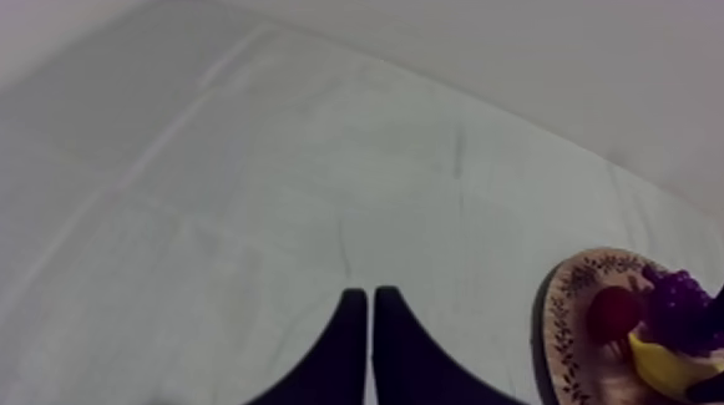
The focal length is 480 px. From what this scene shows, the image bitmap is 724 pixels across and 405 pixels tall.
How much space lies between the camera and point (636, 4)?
52.1 centimetres

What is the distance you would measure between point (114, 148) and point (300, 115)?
0.661 feet

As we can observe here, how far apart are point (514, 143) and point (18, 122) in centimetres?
57.8

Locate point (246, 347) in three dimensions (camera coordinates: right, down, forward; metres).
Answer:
(-0.077, 0.095, 0.303)

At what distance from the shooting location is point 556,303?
0.387 m

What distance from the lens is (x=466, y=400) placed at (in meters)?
0.067

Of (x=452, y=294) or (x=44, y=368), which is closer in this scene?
(x=44, y=368)

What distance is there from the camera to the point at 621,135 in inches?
24.78

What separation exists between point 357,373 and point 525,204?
1.495 ft

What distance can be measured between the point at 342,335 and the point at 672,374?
1.244ft

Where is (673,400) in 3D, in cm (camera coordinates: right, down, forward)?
(27.8, 17.4, 33.6)

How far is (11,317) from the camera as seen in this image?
26.1 centimetres

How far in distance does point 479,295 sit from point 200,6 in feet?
1.858

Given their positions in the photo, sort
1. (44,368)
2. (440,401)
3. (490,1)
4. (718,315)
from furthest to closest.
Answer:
1. (490,1)
2. (718,315)
3. (44,368)
4. (440,401)

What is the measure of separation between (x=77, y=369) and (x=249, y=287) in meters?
0.138

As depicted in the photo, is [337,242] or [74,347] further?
[337,242]

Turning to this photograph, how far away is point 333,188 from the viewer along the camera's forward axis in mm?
440

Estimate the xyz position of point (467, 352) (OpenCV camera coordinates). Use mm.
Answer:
(79, 111, 342)

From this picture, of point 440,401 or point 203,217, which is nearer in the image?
point 440,401

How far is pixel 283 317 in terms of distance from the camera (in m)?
0.327

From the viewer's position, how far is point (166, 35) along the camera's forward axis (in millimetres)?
574

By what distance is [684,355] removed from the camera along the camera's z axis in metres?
0.367

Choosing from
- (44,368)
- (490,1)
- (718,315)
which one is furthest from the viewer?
(490,1)
